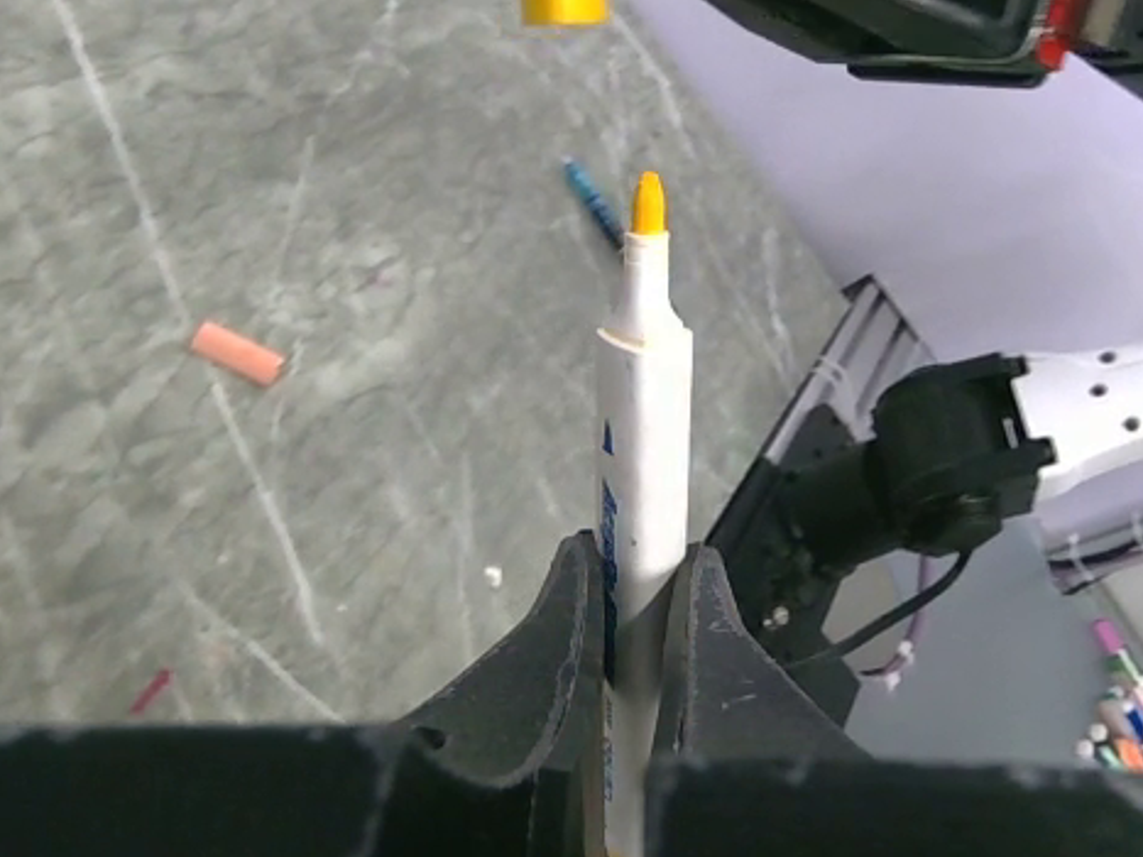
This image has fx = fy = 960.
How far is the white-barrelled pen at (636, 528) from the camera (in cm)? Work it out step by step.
Actual size ≈ 1.2 cm
Edge pixels: (598, 528), (686, 528)
Size in the image = 686 − 598 = 88 px
Depth = focal length × actual size / size in the image = 960 × 1.2 / 88 = 13.1 cm
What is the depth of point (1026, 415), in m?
0.46
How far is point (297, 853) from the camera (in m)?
0.03
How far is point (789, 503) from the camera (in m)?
0.54
